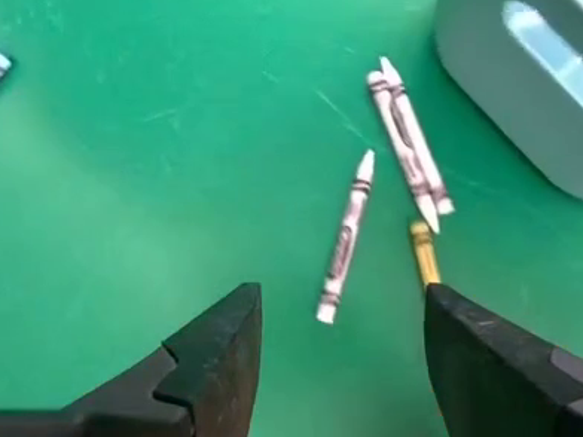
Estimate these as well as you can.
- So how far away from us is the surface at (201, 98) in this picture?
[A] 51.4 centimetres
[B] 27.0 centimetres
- [B] 27.0 centimetres
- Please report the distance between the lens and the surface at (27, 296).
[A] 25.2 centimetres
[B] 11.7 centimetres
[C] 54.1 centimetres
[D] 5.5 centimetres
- [A] 25.2 centimetres
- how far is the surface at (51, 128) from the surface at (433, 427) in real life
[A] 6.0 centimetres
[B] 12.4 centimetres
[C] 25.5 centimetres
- [C] 25.5 centimetres
